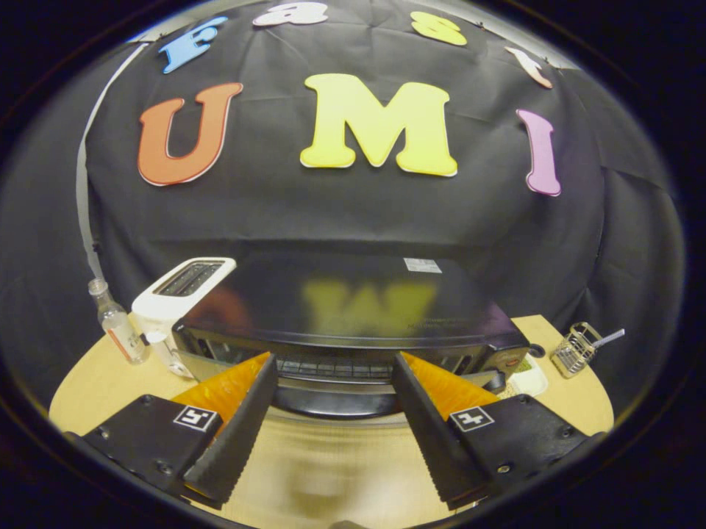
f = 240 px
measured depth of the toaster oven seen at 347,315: 8.3 inches
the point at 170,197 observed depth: 16.8 inches
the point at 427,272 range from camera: 12.4 inches
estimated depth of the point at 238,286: 9.9 inches
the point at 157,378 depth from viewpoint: 10.1 inches
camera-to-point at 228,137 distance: 16.2 inches
